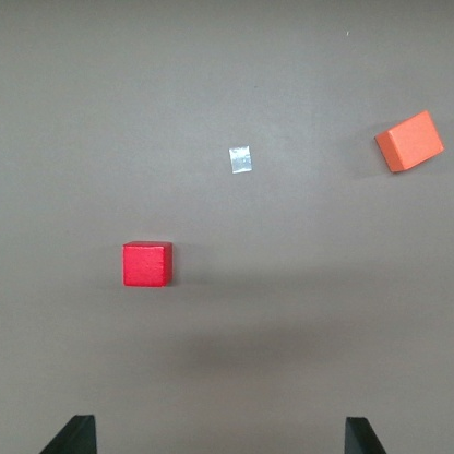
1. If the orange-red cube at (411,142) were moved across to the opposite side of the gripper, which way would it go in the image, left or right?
Left
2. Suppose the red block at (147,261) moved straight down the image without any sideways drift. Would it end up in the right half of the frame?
No
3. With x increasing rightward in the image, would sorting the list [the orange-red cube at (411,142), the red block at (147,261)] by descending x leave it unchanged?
Yes
